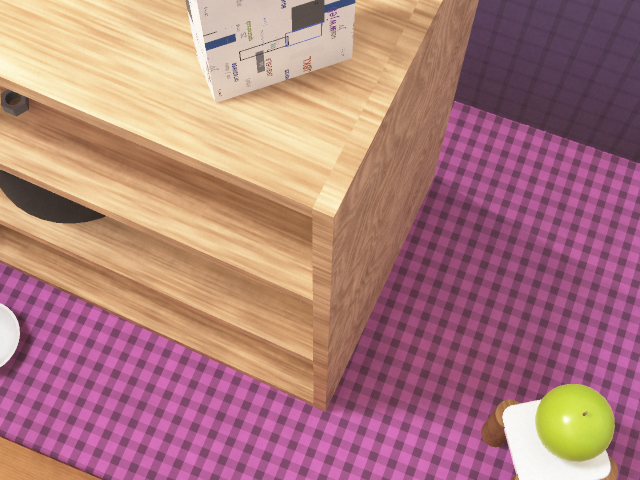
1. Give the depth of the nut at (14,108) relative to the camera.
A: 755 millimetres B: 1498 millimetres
A: 755 millimetres
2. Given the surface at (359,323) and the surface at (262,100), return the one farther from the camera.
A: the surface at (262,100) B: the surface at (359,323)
B: the surface at (359,323)
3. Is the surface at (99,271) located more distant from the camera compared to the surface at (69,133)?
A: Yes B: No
A: Yes
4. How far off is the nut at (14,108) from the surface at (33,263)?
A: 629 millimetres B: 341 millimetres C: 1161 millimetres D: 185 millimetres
B: 341 millimetres
